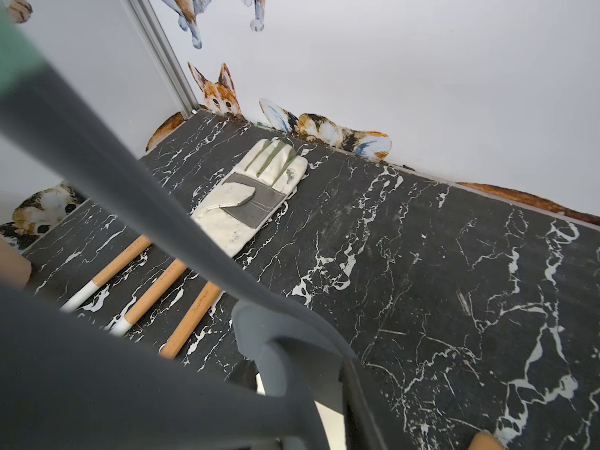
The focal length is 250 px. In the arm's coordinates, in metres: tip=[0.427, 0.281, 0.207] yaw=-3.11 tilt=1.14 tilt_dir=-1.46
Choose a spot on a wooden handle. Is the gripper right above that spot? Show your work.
Wooden handle: pixel (210, 293)
Spot straight below the gripper: (333, 415)
Gap right in the picture ≈ -0.144 m
Gap up in the picture ≈ 0.118 m
Picture right, in the arm's axes = (cos(yaw), sin(yaw)) = (cos(-3.11), sin(-3.11)) = (-1.000, -0.032)
Picture up, in the arm's axes = (-sin(yaw), cos(yaw)) = (0.032, -1.000)
Move = gap right * picture right + gap up * picture up = -0.144 * (-1.000, -0.032) + 0.118 * (0.032, -1.000) = (0.148, -0.113) m
New position = tip + move = (0.427, 0.281) + (0.148, -0.113) = (0.575, 0.168) m
Distance to move = sqrt(0.148^2 + (-0.113)^2) = 0.186 m
Lined up (within 0.02 m)? 0.186 >= 0.02, so no
